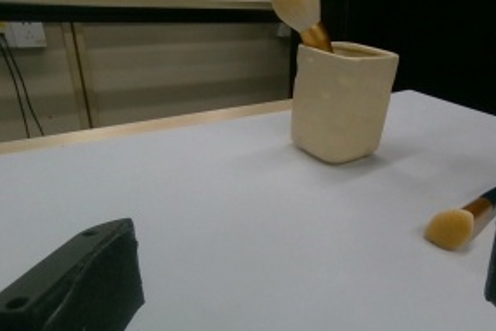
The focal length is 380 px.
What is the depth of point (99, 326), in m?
0.074
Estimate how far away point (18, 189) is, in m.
0.309
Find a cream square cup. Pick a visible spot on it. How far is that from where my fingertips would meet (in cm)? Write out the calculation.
Where the fingertips would meet: at (308, 233), depth ~ 11.4 cm
Cream square cup: at (342, 103), depth ~ 35.6 cm
Ahead = object depth - fingertip depth = 35.6 - 11.4 = 24.2 cm
Right of the fingertips ~ 5.3 cm
Down from the fingertips ~ -10.7 cm
Distance = sqrt(ahead**2 + right**2 + down**2) = sqrt(24.2**2 + 5.3**2 + (-10.7)**2) = 27.0 cm
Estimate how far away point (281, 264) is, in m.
0.255
